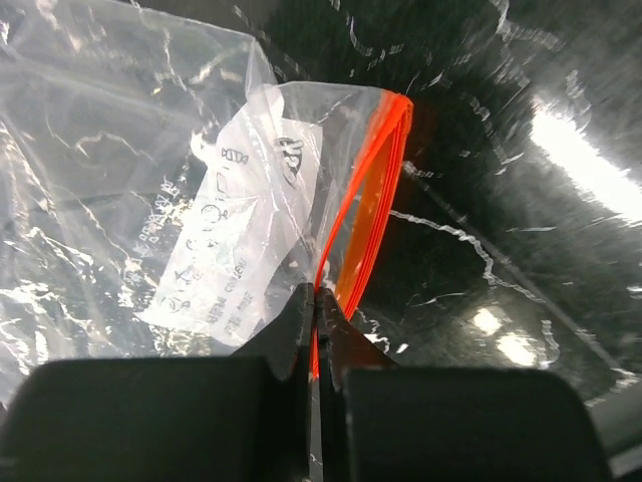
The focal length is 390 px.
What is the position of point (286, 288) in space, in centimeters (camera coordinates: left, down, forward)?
(1.6, 2.0, 17.9)

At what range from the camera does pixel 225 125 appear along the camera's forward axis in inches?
6.91

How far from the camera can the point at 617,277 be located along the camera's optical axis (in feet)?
0.455

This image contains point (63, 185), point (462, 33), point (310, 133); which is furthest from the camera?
point (63, 185)

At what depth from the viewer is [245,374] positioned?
0.035 metres

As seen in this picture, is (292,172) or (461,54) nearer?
(461,54)

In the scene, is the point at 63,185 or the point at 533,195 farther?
the point at 63,185

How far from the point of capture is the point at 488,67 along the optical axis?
13.4 centimetres

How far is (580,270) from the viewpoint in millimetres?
142

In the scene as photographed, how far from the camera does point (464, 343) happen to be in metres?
0.166

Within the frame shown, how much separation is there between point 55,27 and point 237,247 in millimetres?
144

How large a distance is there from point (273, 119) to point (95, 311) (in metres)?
0.172

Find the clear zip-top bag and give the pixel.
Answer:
(129, 190)

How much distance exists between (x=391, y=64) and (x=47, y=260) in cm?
23.8

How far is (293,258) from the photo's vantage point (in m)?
0.174

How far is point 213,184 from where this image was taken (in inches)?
7.27

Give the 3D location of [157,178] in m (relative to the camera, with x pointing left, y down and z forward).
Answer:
(0.083, -0.034, 0.197)

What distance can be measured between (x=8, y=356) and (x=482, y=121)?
354 millimetres
